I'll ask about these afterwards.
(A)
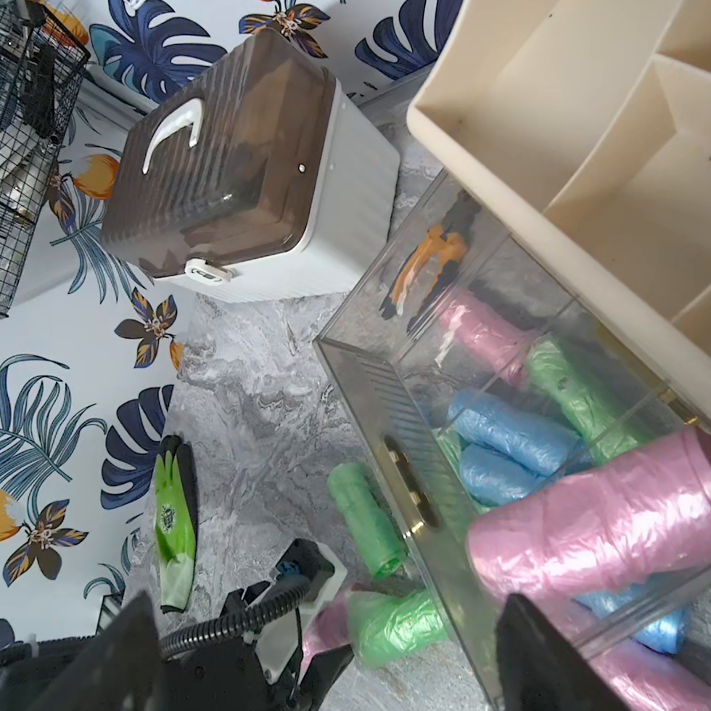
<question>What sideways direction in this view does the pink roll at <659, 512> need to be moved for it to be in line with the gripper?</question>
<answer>left</answer>
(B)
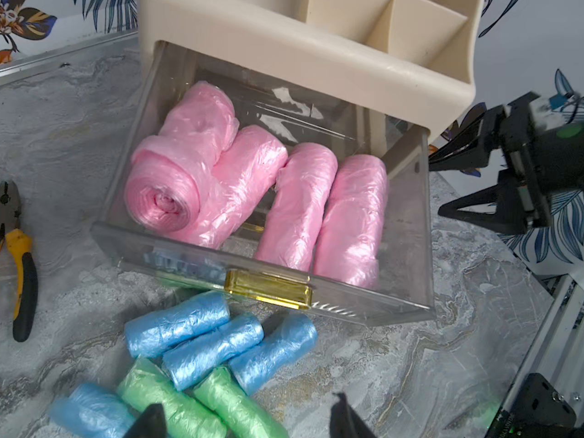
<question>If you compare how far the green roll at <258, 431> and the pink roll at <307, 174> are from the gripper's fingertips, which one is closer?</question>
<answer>pink roll</answer>
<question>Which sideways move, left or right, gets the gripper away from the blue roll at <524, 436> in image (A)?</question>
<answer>left</answer>
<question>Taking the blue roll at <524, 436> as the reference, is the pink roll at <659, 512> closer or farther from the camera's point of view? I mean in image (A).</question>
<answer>closer</answer>
